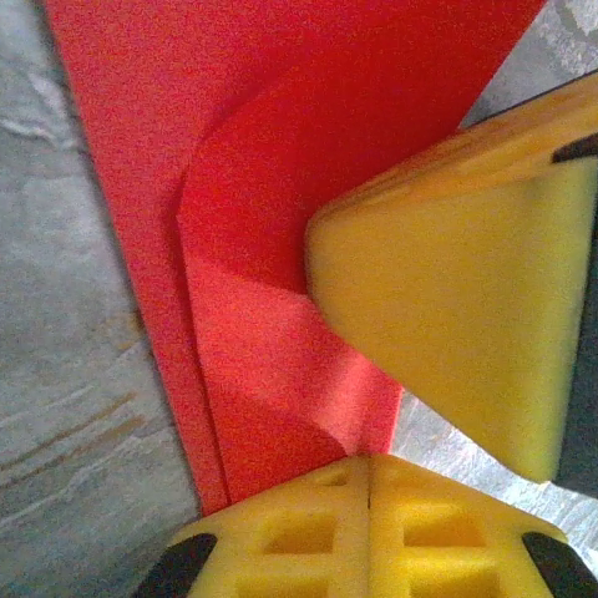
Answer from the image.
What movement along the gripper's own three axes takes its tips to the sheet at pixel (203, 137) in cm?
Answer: Should be 2.0 cm to the left, 6.4 cm up and 0.9 cm back.
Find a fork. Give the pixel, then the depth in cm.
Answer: This image doesn't seem to have a fork in it.
